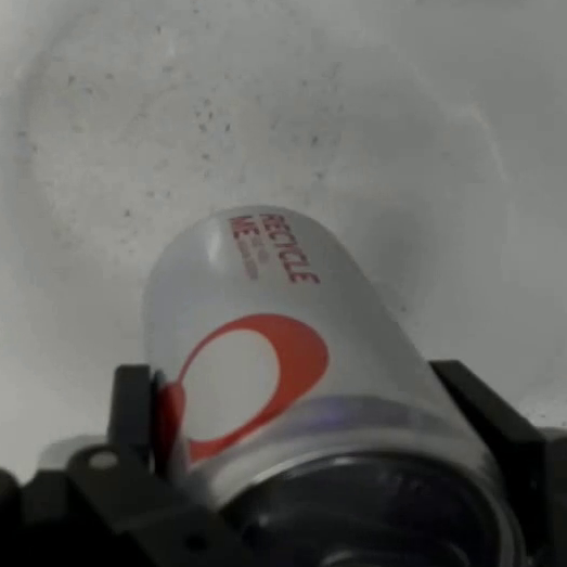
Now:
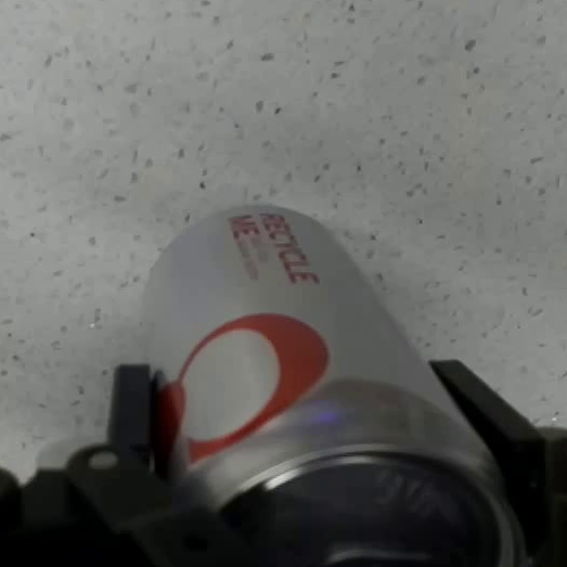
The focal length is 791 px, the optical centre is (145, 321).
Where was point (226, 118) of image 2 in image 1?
out of view
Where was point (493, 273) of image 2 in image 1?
out of view
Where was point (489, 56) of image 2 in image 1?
out of view
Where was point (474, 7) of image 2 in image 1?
out of view
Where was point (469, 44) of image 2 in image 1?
out of view
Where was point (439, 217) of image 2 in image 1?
out of view
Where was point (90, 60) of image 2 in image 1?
out of view
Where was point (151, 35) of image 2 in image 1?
out of view
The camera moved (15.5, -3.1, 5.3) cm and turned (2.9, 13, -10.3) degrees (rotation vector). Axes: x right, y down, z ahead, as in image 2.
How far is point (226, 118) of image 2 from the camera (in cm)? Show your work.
Match in image 1: out of view, so can't triangulate
Estimated depth ≈ 22.3 cm
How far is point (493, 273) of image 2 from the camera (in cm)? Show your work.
Match in image 1: out of view, so can't triangulate
Estimated depth ≈ 26.1 cm
